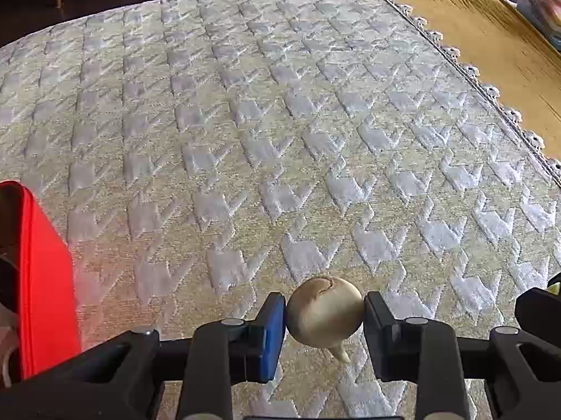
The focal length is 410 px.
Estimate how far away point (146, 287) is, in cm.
21.4
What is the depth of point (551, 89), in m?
0.398
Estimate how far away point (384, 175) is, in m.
0.285
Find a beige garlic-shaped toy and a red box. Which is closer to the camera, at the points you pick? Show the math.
Beige garlic-shaped toy: pixel (326, 310), depth ≈ 14.1 cm
Red box: pixel (2, 218), depth ≈ 18.0 cm
Depths: 14.1 < 18.0
Closer: beige garlic-shaped toy
